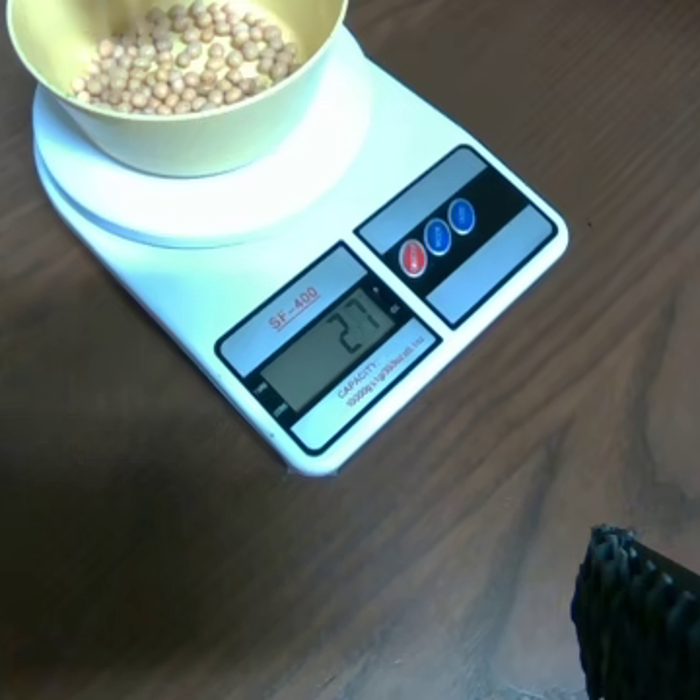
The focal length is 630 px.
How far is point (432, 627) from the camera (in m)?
0.209
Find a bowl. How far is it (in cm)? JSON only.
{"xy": [195, 144], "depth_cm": 21.3}
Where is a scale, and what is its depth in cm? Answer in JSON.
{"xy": [321, 265], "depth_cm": 24.3}
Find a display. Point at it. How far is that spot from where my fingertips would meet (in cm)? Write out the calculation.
Where the fingertips would meet: pixel (274, 575), depth ≈ 9.5 cm
Display: pixel (350, 329), depth ≈ 23.5 cm
Ahead = object depth − fingertip depth = 23.5 − 9.5 = 14.0 cm
Right of the fingertips ≈ 2.7 cm
Down from the fingertips ≈ -4.2 cm
Straight-line distance = √(ahead² + right² + down²) = √(14.0² + 2.7² + (-4.2)²) = 14.9 cm
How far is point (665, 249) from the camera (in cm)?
26.9
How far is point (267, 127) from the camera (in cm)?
21.8
